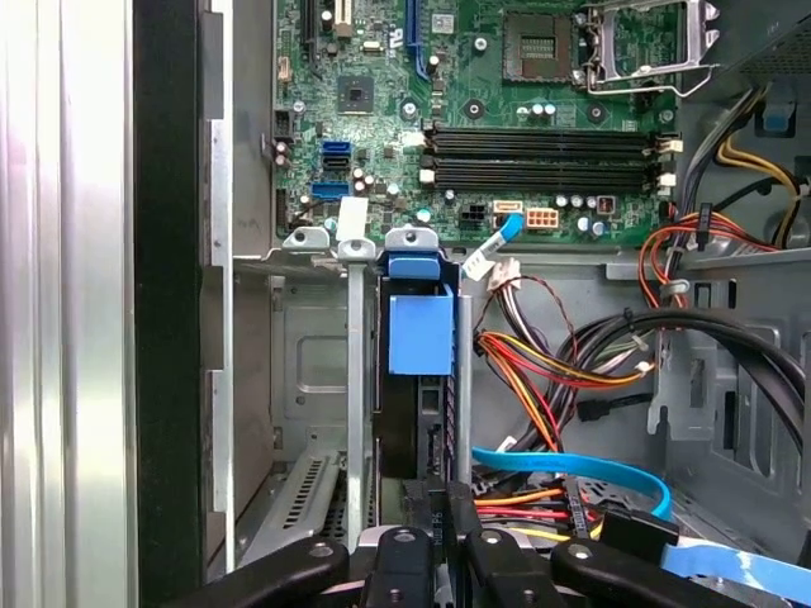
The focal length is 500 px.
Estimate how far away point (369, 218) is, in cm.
30.3
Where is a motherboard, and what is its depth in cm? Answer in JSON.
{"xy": [449, 113], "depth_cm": 30.2}
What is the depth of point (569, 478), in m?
0.178
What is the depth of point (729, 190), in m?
0.319
